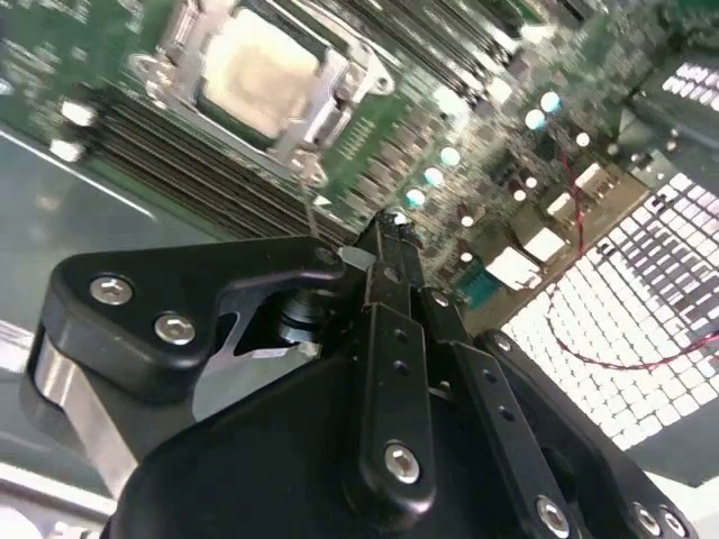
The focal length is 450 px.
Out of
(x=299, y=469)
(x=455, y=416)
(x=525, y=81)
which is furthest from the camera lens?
(x=525, y=81)

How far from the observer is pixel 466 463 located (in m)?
0.08

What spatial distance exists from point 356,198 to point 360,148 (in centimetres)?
2.5

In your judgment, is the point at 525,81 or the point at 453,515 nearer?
the point at 453,515

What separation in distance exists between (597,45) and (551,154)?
0.160 ft

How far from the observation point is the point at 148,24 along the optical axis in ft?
0.62

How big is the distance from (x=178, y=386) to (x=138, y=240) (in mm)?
184

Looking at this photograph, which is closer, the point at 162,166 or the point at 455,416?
the point at 455,416

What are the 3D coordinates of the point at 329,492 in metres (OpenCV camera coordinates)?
(-0.004, 0.031, 0.061)

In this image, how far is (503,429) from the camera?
0.254 ft

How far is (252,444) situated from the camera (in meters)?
0.06

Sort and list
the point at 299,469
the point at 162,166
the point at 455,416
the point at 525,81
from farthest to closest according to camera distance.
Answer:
the point at 162,166
the point at 525,81
the point at 455,416
the point at 299,469

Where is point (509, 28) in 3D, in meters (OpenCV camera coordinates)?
(0.063, -0.100, 0.184)

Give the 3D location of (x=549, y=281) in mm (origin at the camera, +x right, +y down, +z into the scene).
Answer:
(93, 7, 216)

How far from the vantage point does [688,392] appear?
0.14 meters

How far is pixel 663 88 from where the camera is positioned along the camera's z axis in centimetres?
18.6

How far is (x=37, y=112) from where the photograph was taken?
0.695 ft

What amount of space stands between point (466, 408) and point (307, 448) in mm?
34

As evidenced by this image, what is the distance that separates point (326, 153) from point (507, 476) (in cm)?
17.9

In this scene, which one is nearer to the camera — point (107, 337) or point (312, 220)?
point (107, 337)

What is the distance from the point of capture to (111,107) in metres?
0.21

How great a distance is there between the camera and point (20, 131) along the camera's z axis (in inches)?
8.52
